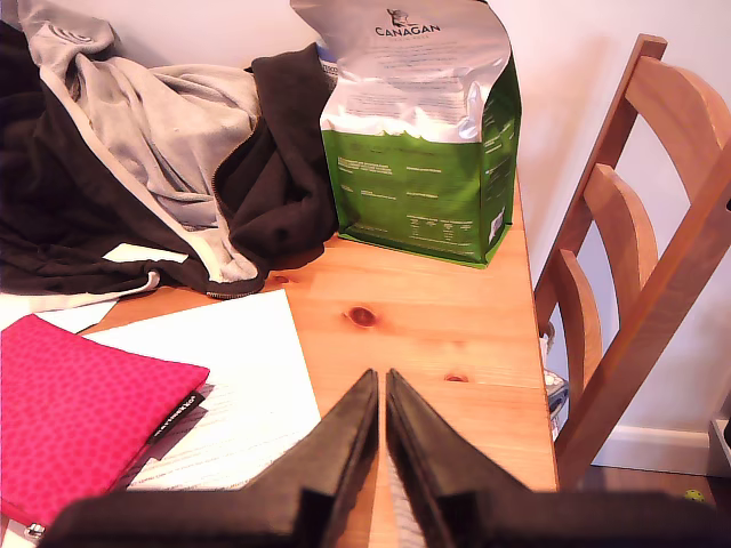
estimated 3D distance, the point at (252, 475) to the point at (54, 344) - 195 mm
estimated depth of the point at (54, 344) - 406 mm
the point at (394, 139) distance from viewpoint - 480 mm
the point at (379, 255) depth value - 554 mm
depth at the point at (252, 475) - 349 mm
